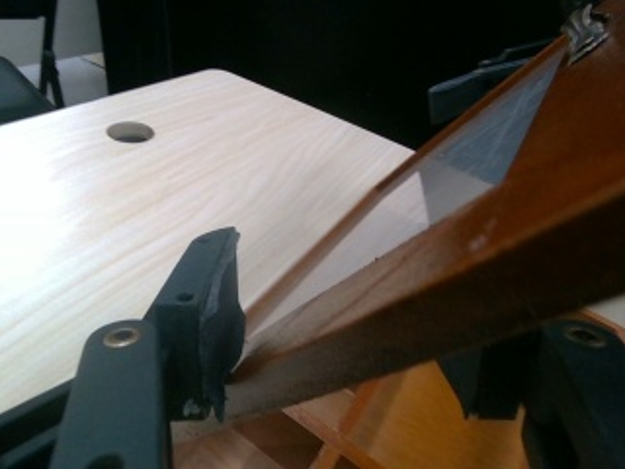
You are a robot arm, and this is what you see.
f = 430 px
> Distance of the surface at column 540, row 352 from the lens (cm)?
7.1
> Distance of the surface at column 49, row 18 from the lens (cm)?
85.2
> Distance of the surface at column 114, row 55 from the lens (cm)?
136.8
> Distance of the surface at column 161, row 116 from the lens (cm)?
50.0
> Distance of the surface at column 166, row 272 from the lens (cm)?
31.3
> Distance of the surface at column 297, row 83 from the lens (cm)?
128.7
